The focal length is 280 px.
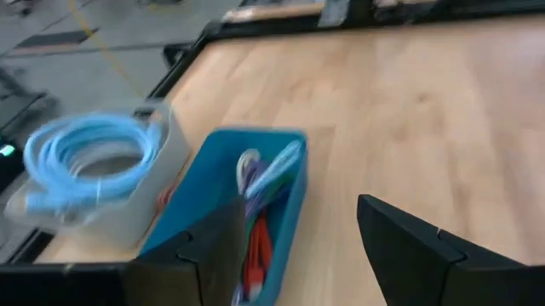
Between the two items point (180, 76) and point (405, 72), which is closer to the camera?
point (405, 72)

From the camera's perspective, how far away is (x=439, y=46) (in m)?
0.472

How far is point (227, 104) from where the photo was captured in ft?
1.615

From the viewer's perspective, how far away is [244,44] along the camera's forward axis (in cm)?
63.3

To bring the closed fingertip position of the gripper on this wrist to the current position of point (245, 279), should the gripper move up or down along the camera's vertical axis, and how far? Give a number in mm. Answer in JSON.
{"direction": "down", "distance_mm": 99}

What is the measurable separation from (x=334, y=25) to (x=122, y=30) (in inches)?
155.03

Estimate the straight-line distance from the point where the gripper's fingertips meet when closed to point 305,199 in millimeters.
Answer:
224

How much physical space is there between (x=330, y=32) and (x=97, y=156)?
49.7cm

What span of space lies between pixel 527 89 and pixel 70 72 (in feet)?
12.466

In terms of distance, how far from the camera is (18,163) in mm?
1957

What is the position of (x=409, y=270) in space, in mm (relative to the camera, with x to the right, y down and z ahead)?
(36, 30, 72)

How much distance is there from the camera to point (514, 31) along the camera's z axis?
453 millimetres

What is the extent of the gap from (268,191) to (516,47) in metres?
0.457

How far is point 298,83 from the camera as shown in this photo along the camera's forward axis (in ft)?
1.601

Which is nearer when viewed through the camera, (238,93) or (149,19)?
(238,93)

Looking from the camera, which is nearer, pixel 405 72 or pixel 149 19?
pixel 405 72

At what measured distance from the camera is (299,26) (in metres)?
0.603

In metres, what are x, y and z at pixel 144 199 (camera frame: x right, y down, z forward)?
(-0.159, 0.053, 0.334)

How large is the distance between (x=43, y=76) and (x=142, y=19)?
1.419m

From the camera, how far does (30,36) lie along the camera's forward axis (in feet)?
13.166

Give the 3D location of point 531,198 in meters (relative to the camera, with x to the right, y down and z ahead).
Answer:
(0.257, 0.043, 0.273)

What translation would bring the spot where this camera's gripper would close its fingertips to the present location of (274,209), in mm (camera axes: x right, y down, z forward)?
(-10, 43, 209)

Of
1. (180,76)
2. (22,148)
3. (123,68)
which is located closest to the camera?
(180,76)

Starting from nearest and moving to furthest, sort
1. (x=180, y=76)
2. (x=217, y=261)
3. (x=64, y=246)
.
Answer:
(x=217, y=261) < (x=64, y=246) < (x=180, y=76)

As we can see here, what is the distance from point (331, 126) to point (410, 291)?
1.117 ft

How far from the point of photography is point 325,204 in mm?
318

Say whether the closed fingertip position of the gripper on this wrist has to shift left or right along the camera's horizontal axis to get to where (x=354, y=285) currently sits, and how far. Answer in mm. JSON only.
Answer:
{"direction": "right", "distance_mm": 64}
